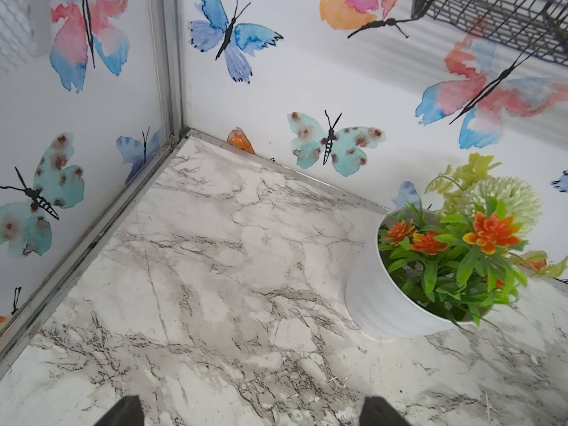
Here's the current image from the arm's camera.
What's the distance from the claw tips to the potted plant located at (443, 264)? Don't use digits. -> Twenty-three centimetres.
